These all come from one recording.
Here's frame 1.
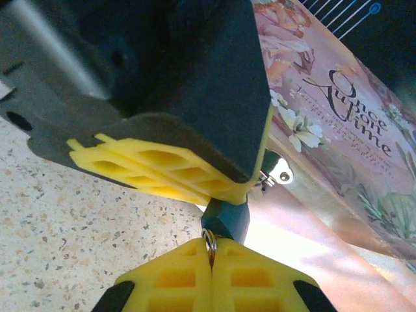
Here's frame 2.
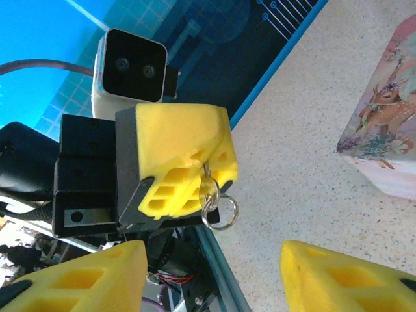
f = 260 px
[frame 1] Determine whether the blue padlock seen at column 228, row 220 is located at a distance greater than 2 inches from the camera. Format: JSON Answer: {"answer": true}
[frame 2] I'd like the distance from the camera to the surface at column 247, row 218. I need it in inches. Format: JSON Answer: {"answer_in": 17.4}
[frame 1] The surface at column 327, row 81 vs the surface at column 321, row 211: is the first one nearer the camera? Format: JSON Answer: {"answer": false}
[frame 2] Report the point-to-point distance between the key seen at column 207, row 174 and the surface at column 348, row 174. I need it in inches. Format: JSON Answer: {"answer_in": 11.2}
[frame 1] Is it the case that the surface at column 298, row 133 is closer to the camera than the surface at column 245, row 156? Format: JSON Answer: {"answer": false}
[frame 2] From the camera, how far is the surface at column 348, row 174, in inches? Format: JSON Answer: {"answer_in": 12.9}
